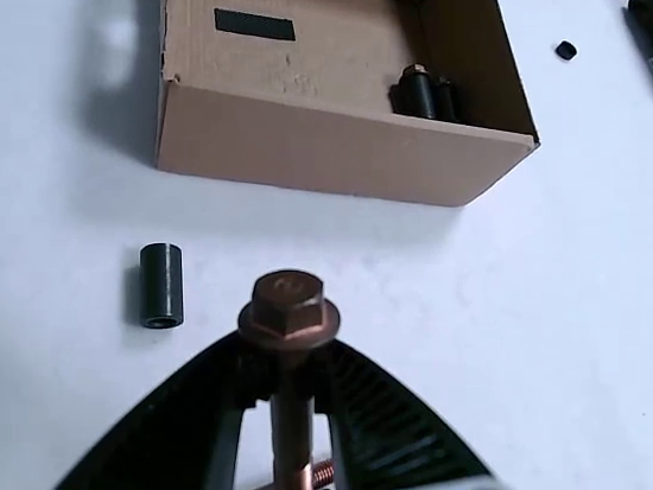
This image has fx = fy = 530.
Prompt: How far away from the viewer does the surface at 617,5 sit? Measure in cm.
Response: ~53.7 centimeters.

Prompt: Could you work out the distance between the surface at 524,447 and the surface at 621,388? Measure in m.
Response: ~0.083 meters.

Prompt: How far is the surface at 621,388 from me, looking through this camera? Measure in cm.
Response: ~31.1 centimeters.

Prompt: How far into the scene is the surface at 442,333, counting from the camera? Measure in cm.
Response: ~28.6 centimeters.

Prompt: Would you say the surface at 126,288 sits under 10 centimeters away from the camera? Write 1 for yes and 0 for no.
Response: 0

